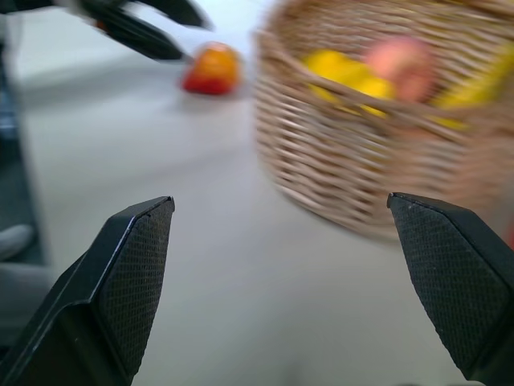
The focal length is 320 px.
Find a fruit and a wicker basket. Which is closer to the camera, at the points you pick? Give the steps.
Fruit: pixel (213, 75), depth: about 30.9 cm
Wicker basket: pixel (336, 160), depth: about 17.9 cm
Depths: 17.9 < 30.9
Closer to the camera: wicker basket
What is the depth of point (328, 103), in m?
0.161
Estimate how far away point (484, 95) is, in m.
0.231
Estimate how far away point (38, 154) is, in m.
0.279
